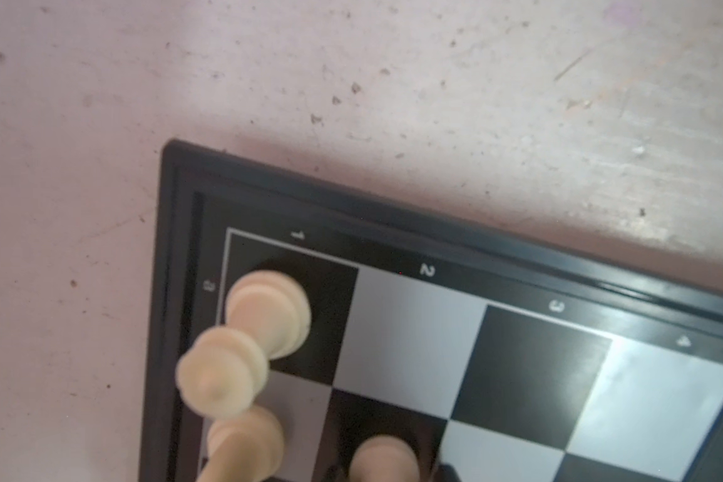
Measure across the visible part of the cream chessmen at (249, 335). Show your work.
Real span ≈ 2.8 cm
Edges: (190, 407), (295, 281)
Span in the image = sqrt((295 - 190)^2 + (407 - 281)^2) = 164 px
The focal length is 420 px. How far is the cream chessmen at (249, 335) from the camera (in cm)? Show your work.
Distance from the camera = focal length * real span / span in the image = 420 * 2.8 / 164 = 7.2 cm
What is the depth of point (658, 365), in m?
0.09
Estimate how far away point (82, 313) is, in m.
0.12
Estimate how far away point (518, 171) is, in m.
0.10
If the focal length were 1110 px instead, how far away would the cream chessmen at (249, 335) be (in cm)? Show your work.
Distance from the camera = focal length * real span / span in the image = 1110 * 2.8 / 164 = 19.0 cm
